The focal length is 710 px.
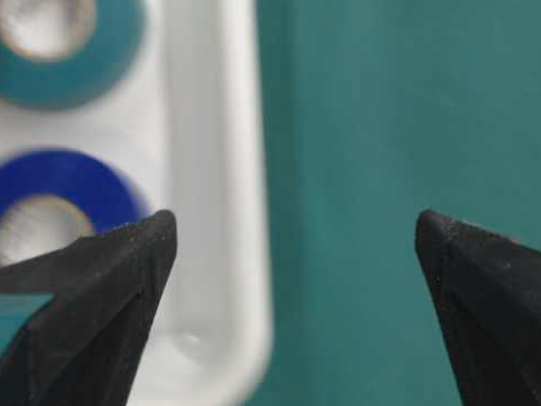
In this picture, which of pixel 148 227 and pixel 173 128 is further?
pixel 173 128

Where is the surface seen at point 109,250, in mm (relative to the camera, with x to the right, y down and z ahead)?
(-29, 9, 129)

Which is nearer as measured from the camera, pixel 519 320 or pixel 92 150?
pixel 519 320

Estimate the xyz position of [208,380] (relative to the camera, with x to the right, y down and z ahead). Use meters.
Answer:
(-0.020, 0.059, 0.235)

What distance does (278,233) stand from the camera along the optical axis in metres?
0.27

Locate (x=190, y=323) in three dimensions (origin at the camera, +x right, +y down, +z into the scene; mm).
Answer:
(-30, 46, 272)

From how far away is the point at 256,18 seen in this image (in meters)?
0.28

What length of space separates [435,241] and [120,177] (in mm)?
147

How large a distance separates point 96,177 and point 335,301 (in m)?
0.10

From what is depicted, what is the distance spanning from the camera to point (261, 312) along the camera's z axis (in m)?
0.23

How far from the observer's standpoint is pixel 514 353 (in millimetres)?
107

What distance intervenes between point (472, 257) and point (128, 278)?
63 mm

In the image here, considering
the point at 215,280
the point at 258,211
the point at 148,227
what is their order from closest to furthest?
the point at 148,227 < the point at 258,211 < the point at 215,280

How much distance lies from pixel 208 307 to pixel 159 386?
36 mm

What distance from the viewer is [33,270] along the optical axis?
0.12 m

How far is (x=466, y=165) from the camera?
10.52 inches

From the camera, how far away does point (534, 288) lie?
0.11m

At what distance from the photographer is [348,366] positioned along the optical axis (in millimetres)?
265

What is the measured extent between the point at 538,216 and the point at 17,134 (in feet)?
0.67

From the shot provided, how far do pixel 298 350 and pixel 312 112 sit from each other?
0.300ft

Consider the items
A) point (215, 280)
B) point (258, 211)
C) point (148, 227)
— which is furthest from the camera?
point (215, 280)

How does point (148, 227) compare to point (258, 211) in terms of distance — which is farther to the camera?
point (258, 211)

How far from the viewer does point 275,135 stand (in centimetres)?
27.6
